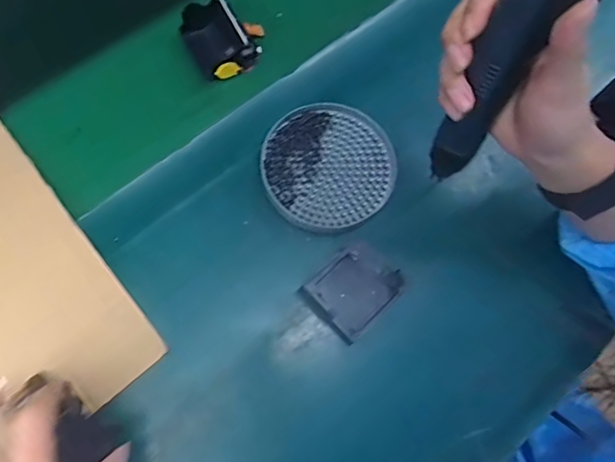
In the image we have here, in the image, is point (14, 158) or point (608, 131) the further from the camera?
point (14, 158)

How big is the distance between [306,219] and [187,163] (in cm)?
11.3

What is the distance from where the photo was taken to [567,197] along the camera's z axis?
389 mm

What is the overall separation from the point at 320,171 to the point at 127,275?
0.601 ft

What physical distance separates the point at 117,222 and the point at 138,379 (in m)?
0.126

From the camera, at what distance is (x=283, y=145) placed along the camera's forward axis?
1.492 ft

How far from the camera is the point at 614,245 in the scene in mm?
403

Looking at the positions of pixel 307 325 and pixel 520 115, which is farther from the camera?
pixel 307 325

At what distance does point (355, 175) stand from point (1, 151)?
0.310m

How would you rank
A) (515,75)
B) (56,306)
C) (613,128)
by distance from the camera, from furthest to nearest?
(56,306) > (613,128) > (515,75)

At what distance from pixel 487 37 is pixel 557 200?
145 millimetres

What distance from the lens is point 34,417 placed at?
285 millimetres

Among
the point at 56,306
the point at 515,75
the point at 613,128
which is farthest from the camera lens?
the point at 56,306

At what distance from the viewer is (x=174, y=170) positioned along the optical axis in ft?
1.434

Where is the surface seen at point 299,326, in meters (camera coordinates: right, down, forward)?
(-0.007, 0.075, 0.422)

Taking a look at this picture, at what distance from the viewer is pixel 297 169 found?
0.451 metres

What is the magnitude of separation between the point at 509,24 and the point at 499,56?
0.020 m

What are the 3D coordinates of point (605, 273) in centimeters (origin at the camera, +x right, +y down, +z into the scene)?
(22.7, 3.2, 42.0)

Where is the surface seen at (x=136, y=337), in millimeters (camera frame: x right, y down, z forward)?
(-135, 83, 406)

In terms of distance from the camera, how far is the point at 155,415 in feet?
1.307

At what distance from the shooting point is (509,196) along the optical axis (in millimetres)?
470

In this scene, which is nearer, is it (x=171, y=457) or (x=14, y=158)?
(x=171, y=457)

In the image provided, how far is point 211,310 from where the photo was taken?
418 millimetres
